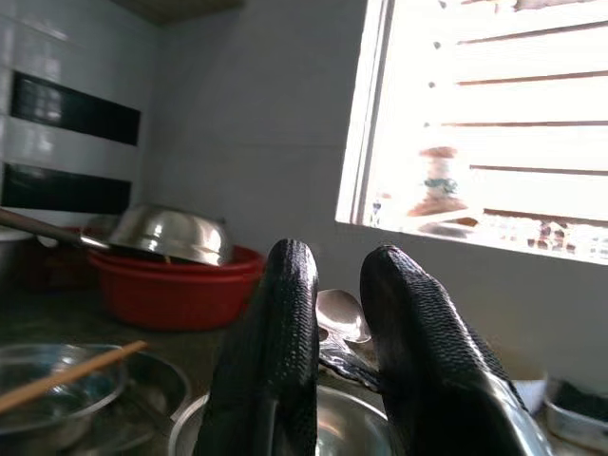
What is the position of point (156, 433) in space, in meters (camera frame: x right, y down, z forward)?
(-0.113, 0.159, 0.285)

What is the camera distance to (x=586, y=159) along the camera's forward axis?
0.80 m

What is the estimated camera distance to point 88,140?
2.930ft

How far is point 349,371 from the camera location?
9.3cm

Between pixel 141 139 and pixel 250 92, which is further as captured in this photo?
pixel 141 139

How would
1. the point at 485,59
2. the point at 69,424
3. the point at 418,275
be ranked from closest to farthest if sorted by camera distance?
the point at 418,275
the point at 69,424
the point at 485,59

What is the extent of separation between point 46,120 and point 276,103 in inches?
19.88

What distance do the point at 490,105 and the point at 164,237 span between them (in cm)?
78.8

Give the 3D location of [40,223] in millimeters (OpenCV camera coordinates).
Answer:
(-314, 2, 447)

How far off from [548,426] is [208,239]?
0.50 metres

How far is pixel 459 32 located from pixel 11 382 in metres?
1.06

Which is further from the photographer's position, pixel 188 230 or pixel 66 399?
pixel 188 230

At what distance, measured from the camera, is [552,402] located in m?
0.45

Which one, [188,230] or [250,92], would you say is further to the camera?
[250,92]

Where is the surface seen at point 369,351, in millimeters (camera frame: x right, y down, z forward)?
(17, 34, 101)

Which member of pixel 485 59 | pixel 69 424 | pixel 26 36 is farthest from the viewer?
pixel 485 59

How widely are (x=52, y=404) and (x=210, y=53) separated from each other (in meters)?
0.80

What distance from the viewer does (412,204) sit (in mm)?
834

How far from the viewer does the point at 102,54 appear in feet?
2.91

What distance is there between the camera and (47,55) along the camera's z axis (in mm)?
807

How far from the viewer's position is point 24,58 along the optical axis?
778mm

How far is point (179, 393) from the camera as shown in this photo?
338mm
